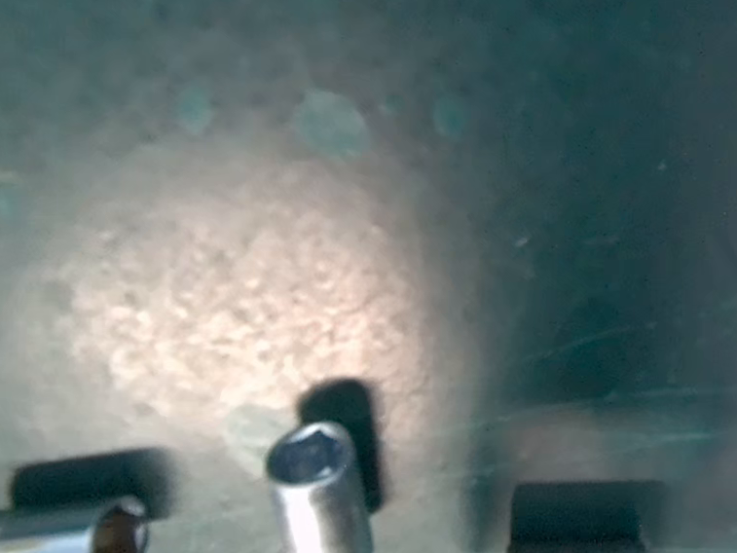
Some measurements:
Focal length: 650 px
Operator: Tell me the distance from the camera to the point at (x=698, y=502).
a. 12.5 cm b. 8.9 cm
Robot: b
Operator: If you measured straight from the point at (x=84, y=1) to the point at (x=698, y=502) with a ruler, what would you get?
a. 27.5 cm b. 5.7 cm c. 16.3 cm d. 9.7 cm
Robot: d
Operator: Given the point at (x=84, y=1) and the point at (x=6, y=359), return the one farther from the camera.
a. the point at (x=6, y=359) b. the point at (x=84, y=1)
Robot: a
